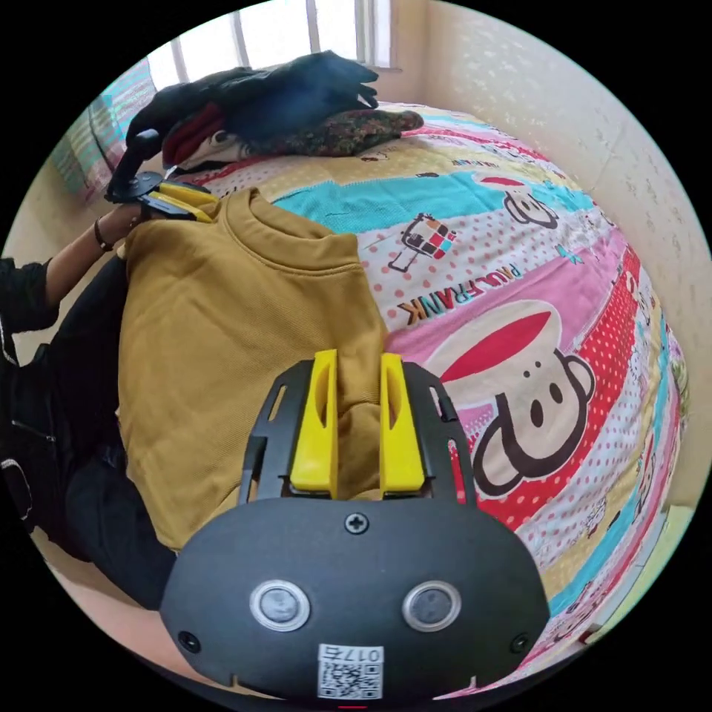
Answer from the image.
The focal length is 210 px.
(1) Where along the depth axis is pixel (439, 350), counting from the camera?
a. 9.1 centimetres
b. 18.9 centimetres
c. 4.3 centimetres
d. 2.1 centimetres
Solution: b
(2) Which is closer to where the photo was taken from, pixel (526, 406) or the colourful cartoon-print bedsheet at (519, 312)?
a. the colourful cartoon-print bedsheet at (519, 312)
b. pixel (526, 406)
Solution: b
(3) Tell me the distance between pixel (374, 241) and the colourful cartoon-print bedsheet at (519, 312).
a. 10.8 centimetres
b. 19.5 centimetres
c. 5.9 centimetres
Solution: b
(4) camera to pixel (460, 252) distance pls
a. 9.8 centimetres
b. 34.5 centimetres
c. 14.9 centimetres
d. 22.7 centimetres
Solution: d
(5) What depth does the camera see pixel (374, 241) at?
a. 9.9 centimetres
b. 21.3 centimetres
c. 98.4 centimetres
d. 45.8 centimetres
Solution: b
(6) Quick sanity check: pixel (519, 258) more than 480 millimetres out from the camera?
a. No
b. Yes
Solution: a
